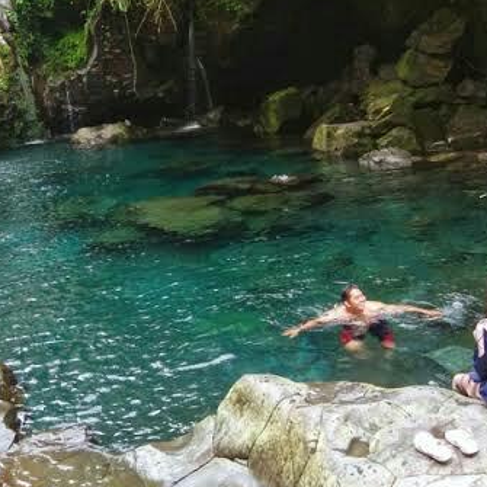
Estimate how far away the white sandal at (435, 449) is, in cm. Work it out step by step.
Endpoints: (414, 436), (452, 458)
Real size: about 25.3 cm
Size in pixels = sqrt((452 - 414)^2 + (458 - 436)^2) = 44 px
Focal length: about 700 px
Depth = focal length * real size / size in pixels = 700 * 25.3 / 44 = 402.5 cm
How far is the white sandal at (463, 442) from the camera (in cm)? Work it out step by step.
Endpoints: (448, 429), (477, 453)
Real size: about 21.5 cm
Size in pixels = sqrt((477 - 448)^2 + (453 - 429)^2) = 38 px
Depth = focal length * real size / size in pixels = 700 * 21.5 / 38 = 396.1 cm
